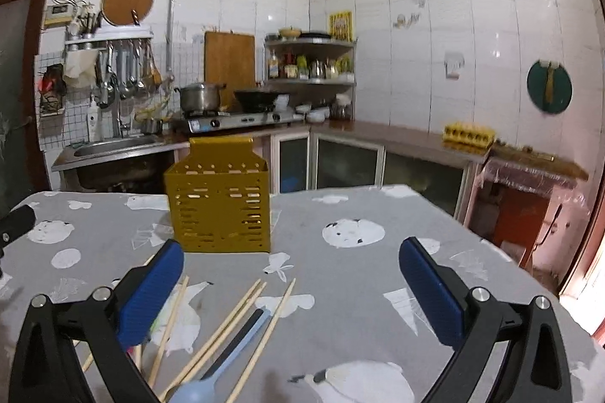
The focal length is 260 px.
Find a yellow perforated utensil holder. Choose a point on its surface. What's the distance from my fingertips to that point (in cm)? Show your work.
Where the fingertips would meet: at (292, 235), depth ≈ 12.9 cm
Yellow perforated utensil holder: at (219, 187), depth ≈ 35.6 cm
Forward = object depth - fingertip depth = 35.6 - 12.9 = 22.7 cm
Right of the fingertips ≈ -10.0 cm
Down from the fingertips ≈ -0.2 cm
Straight-line distance = √(forward² + right² + down²) = √(22.7² + (-10.0)² + (-0.2)²) = 24.8 cm
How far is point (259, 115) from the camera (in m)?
1.543
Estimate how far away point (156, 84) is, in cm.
146.3
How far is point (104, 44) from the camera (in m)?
1.155
